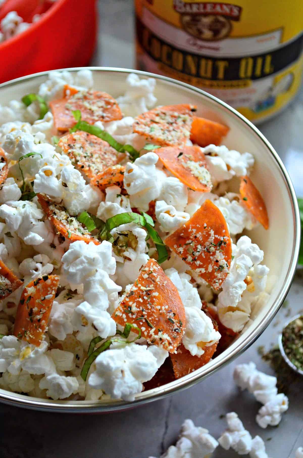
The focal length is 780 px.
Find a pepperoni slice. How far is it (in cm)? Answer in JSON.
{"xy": [154, 308], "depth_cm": 32.1}
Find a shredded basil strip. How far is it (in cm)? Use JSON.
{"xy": [102, 135], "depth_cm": 37.9}
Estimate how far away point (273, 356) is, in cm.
40.7
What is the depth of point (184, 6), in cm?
42.4
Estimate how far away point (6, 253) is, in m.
0.340
